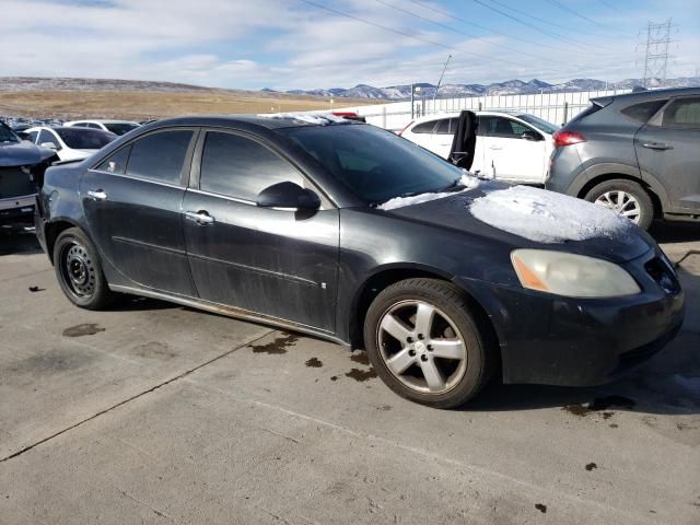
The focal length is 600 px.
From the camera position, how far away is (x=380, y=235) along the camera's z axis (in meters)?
3.11

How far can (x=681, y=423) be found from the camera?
288 cm

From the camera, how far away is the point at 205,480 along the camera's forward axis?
256cm

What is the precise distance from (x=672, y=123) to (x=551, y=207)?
11.4 ft

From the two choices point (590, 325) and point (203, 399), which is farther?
point (203, 399)

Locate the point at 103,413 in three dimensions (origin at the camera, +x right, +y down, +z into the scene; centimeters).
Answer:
(-130, 80, 315)

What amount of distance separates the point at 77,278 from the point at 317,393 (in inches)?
99.2

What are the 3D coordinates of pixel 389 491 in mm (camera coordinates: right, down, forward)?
(164, 943, 2451)

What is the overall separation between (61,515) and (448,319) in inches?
73.6

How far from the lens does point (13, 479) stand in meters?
2.62

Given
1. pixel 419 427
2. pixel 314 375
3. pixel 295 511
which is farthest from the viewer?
pixel 314 375

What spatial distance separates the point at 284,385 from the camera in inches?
134

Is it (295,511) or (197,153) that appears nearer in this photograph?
(295,511)

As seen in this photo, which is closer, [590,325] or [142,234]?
[590,325]

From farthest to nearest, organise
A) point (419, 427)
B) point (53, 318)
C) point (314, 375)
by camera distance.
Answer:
point (53, 318) > point (314, 375) > point (419, 427)

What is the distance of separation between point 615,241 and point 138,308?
3.52 m

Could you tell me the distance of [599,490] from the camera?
2.41 meters

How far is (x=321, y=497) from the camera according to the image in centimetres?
244

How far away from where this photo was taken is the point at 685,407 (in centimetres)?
302

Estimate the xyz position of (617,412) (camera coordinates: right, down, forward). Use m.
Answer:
(1.35, 0.76, 3.00)

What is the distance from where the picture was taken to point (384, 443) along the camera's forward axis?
2.79 meters

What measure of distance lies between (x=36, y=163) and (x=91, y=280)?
3.93 m

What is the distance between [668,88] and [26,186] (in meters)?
7.63
